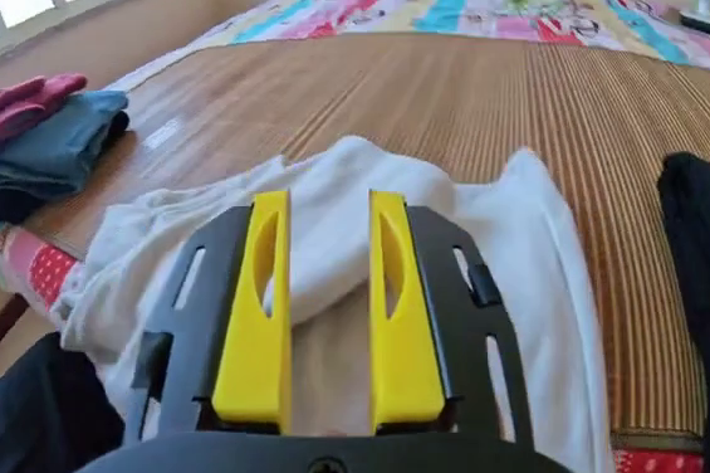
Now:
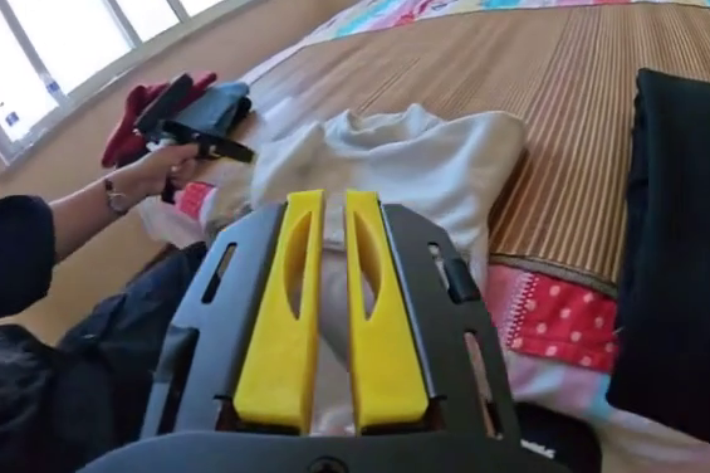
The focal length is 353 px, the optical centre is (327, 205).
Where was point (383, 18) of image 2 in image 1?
[292, 26]
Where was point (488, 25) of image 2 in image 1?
[431, 52]
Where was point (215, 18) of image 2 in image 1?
[95, 6]
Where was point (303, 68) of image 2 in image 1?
[196, 79]
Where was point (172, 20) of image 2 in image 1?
[46, 4]
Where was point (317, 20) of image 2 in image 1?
[211, 21]
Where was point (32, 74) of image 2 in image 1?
out of view
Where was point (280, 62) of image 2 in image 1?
[165, 67]
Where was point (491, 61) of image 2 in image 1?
[455, 100]
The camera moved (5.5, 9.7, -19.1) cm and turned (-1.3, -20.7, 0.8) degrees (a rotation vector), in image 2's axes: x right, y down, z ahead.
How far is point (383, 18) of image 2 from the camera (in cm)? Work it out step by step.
Same point in image 1: (292, 26)
Lens distortion: too large to triangulate
Depth ≈ 128.2 cm
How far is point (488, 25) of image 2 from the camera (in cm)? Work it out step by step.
Same point in image 1: (431, 52)
Lens distortion: too large to triangulate
Depth ≈ 77.2 cm
